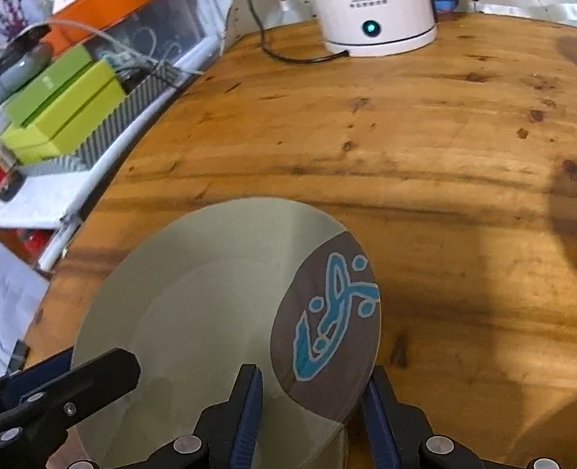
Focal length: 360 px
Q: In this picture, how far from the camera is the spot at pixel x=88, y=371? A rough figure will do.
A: The spot at pixel x=88, y=371 sits 12cm from the camera.
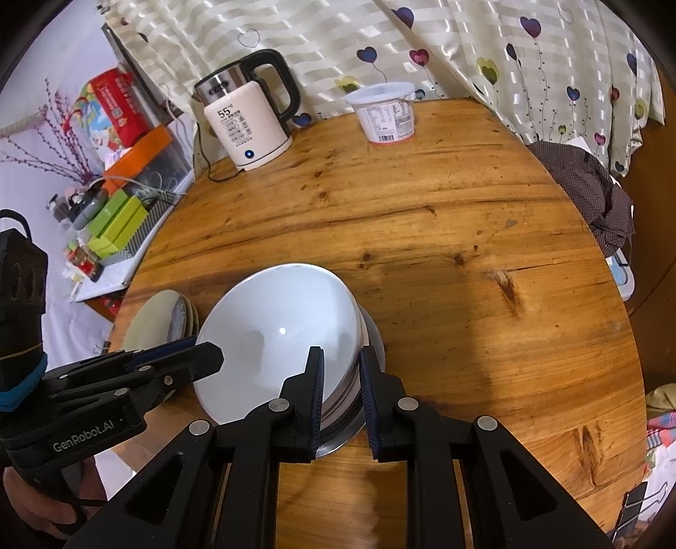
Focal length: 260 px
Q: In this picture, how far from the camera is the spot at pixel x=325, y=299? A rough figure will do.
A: The spot at pixel x=325, y=299 sits 16cm from the camera.
